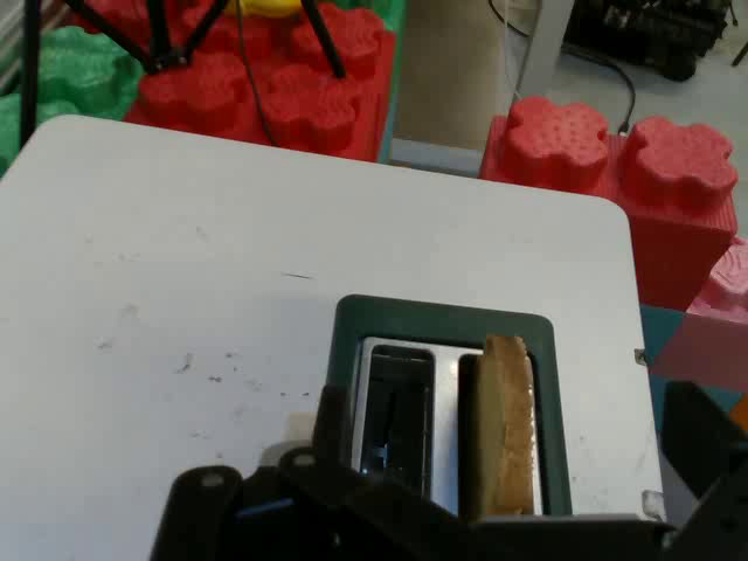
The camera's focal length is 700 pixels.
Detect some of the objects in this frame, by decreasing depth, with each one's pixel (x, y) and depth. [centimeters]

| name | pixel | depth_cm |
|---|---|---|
| black machine | [670, 36] | 183.4 |
| green plastic block | [81, 73] | 88.7 |
| black tripod | [161, 55] | 86.6 |
| red plastic block | [306, 108] | 86.2 |
| pink plastic block | [546, 144] | 83.0 |
| pink plastic block | [664, 163] | 82.8 |
| red plastic block | [673, 184] | 81.9 |
| bread slice | [497, 436] | 31.2 |

